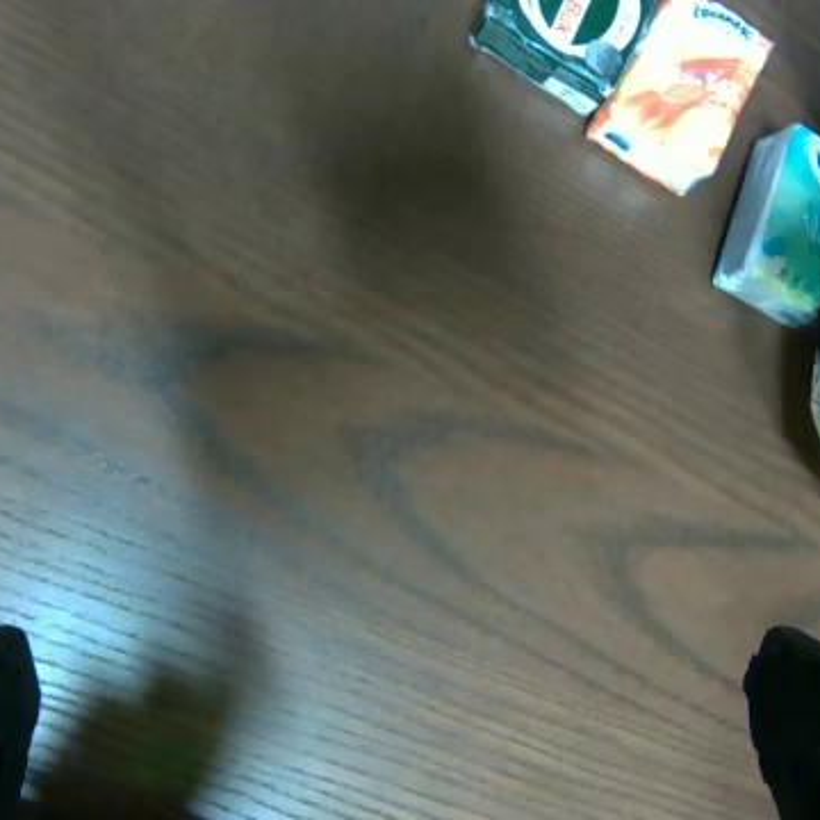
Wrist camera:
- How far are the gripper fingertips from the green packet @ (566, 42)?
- 27.5 centimeters
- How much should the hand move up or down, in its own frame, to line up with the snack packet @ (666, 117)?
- 4.8 centimeters up
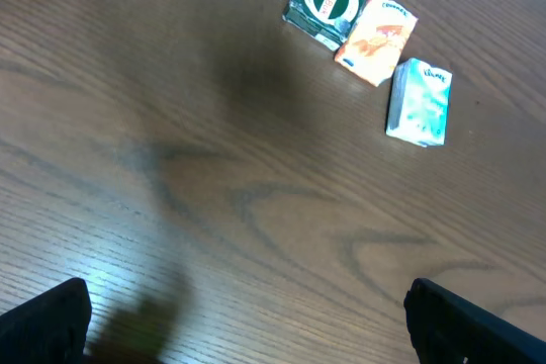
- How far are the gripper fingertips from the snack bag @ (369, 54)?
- 27.7 centimeters
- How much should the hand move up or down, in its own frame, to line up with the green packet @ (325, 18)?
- 7.6 centimeters up
